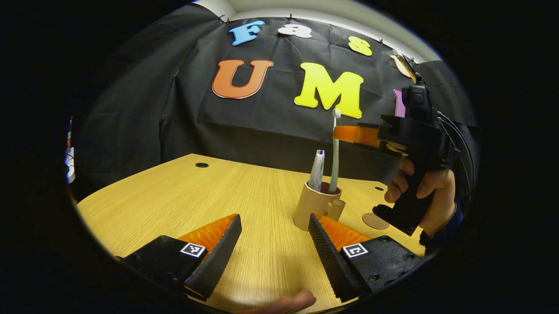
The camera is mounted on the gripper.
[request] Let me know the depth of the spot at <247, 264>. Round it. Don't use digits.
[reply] Thirteen centimetres
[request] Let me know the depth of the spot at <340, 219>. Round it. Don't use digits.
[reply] Twenty-seven centimetres
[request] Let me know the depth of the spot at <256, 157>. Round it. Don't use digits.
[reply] Sixty-one centimetres
